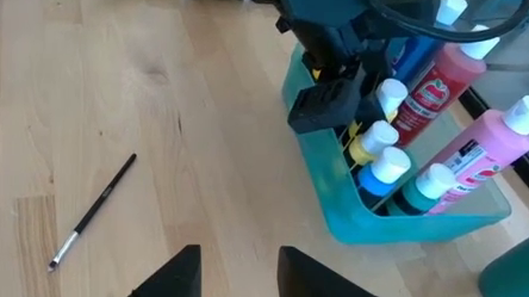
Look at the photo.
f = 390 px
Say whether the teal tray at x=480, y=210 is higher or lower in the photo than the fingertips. higher
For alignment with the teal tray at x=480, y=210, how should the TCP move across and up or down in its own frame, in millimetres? 283mm to the right, 104mm down
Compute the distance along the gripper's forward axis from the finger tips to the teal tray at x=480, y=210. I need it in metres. 0.288m
